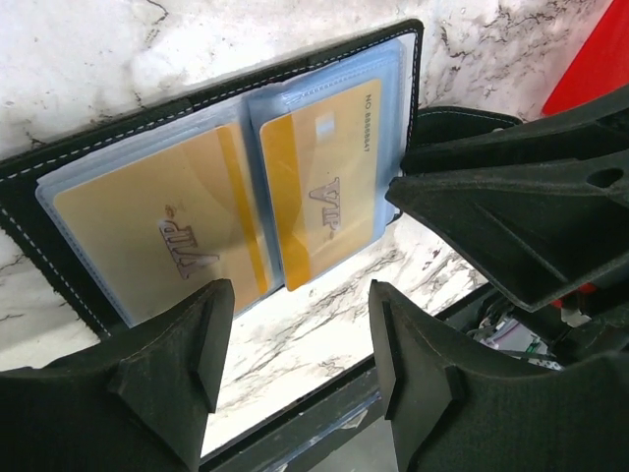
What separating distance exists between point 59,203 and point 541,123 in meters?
0.178

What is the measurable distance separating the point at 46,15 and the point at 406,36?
118 mm

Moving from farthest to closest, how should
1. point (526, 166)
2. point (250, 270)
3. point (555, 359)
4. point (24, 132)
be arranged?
point (555, 359) > point (250, 270) > point (526, 166) > point (24, 132)

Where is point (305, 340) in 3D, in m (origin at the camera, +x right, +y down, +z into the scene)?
(-0.008, 0.063, 0.243)

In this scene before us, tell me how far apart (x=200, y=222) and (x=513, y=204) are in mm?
116

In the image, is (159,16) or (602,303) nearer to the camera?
(159,16)

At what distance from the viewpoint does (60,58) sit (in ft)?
0.302

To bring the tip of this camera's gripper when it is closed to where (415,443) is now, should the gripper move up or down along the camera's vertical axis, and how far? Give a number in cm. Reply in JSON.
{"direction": "down", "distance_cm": 2.7}

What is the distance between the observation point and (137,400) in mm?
70

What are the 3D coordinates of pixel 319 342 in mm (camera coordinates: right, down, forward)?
(1, 68, 256)

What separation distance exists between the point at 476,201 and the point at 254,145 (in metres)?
0.089

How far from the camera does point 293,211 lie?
0.499ft

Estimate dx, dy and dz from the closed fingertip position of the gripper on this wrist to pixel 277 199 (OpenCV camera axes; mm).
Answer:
(-8, -34, -6)

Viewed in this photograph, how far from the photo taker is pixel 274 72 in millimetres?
126

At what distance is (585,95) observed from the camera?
25.2 cm

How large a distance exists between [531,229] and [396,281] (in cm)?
13.3

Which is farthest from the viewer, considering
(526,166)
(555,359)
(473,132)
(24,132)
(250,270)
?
(555,359)

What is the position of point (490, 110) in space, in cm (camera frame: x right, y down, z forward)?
(10.2, -7.6, 22.5)

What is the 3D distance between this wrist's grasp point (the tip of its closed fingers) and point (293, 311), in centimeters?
7.0

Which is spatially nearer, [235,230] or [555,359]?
[235,230]

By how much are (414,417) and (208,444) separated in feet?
0.662

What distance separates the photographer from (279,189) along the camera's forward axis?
0.141 metres

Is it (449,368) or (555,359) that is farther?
(555,359)

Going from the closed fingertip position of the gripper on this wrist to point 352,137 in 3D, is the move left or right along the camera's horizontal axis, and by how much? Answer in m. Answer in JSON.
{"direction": "right", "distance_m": 0.020}

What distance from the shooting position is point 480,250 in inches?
6.63

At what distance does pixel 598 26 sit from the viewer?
9.69 inches

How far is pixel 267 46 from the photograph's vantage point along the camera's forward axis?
122mm
